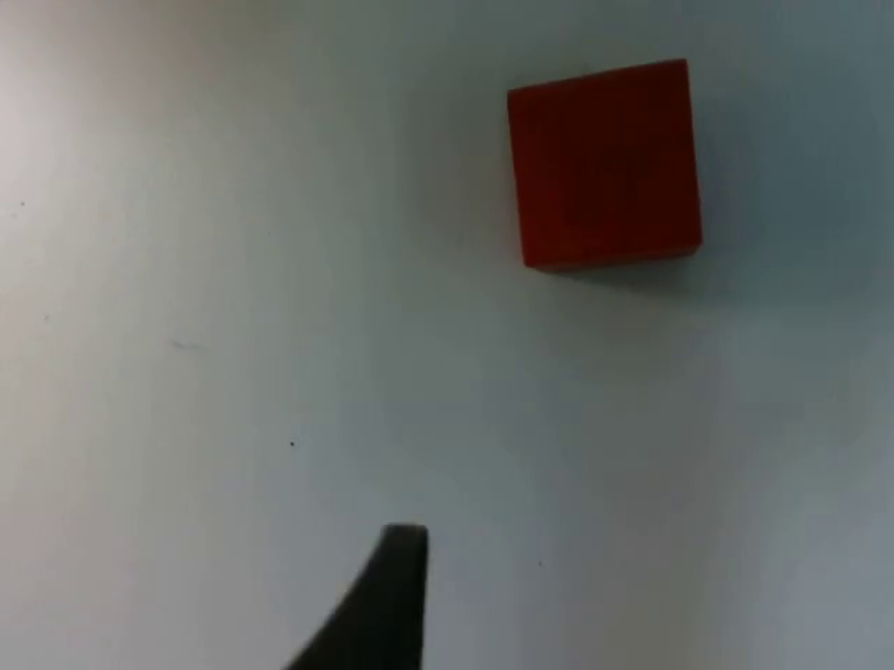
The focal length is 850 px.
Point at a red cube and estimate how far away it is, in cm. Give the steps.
Pixel: (604, 164)
Edge pixels: (595, 74), (616, 263)
Size in the image = √((616 − 595)² + (263 − 74)²) = 190 px
True size ≈ 5.2 cm
Depth = focal length × true size / size in the image = 850 × 5.2 / 190 = 23.3 cm
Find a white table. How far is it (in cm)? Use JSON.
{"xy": [210, 279], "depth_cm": 31.7}
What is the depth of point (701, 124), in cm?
27.4
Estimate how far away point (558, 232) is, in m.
0.237
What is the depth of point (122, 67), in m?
0.322
